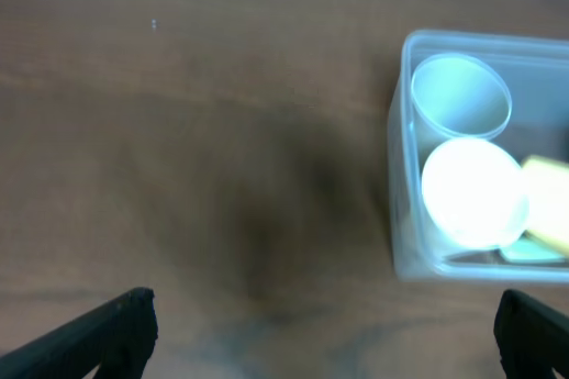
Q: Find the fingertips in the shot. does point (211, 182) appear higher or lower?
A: Higher.
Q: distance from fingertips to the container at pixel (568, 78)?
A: 34.9cm.
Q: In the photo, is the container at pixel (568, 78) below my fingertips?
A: No.
